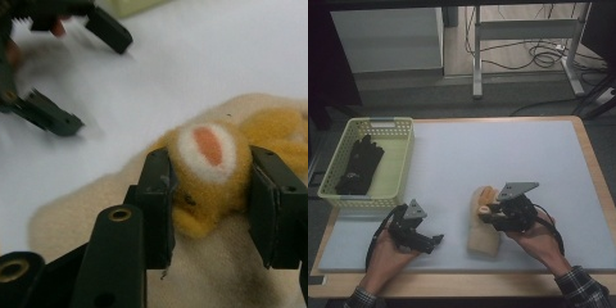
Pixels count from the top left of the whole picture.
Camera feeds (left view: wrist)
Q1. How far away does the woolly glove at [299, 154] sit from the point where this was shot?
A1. 11.3 centimeters

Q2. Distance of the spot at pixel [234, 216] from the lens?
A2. 9.5 centimeters

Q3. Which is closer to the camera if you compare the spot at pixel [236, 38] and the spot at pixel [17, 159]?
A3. the spot at pixel [17, 159]

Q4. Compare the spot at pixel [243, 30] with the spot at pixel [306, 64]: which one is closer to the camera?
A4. the spot at pixel [306, 64]

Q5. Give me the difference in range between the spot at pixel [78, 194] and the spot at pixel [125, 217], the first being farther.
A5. 10.9 centimeters

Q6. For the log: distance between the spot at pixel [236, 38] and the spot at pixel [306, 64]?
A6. 6.6 centimeters

